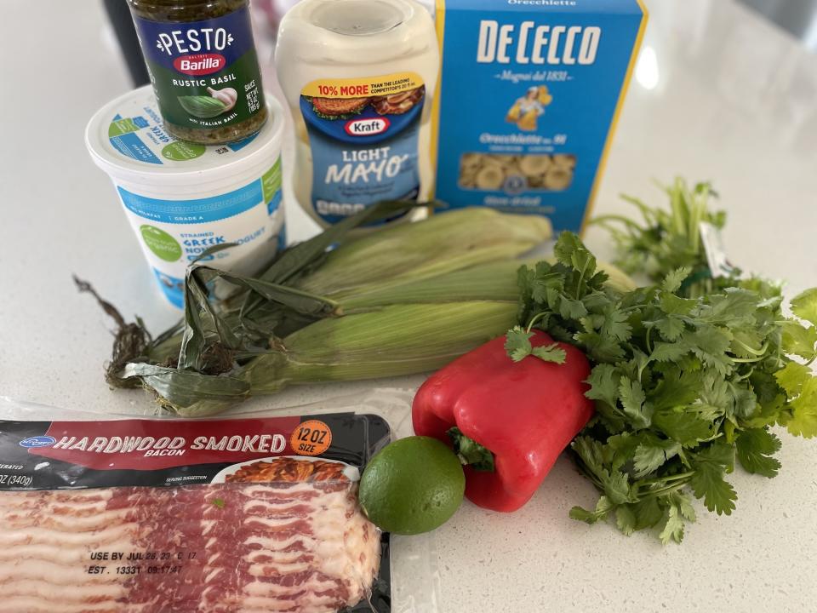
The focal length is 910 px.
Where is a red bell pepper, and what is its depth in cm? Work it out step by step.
Pixel: (507, 415)
Edges: (420, 434), (589, 375)
Span in pixels = √((589 − 420)² + (434 − 375)²) = 179 px
True span ≈ 9.3 cm
Depth = focal length × true span / span in pixels = 910 × 9.3 / 179 = 47.3 cm
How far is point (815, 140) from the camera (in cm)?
75.7
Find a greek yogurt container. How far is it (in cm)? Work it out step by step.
Pixel: (191, 190)
Edges: (90, 120), (281, 248)
Span in pixels = √((281 − 90)² + (248 − 120)²) = 230 px
True span ≈ 12.9 cm
Depth = focal length × true span / span in pixels = 910 × 12.9 / 230 = 51.0 cm
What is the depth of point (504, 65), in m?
0.570
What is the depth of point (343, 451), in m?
0.493
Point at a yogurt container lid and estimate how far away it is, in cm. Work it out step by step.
Pixel: (165, 155)
Edges: (85, 138), (277, 151)
Span in pixels = √((277 − 85)² + (151 − 138)²) = 192 px
True span ≈ 10.7 cm
Depth = focal length × true span / span in pixels = 910 × 10.7 / 192 = 50.7 cm
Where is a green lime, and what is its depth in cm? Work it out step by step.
Pixel: (412, 485)
Edges: (362, 509), (459, 463)
Span in pixels = √((459 − 362)² + (509 − 463)²) = 107 px
True span ≈ 5.3 cm
Depth = focal length × true span / span in pixels = 910 × 5.3 / 107 = 45.1 cm
